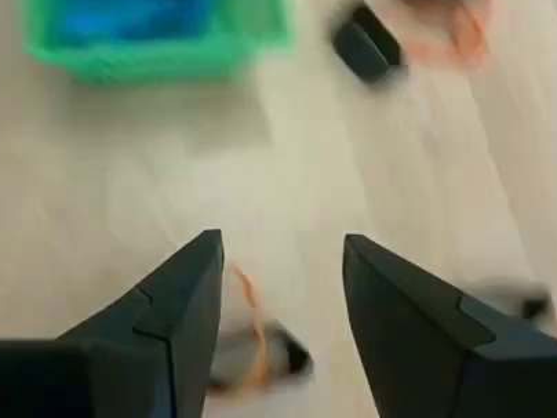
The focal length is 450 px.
(1) How far apart are the fingertips and the green basket seen at (250, 20), in cm? No need to be exact. Tell me briefly.
Solution: Looks like 16 cm.
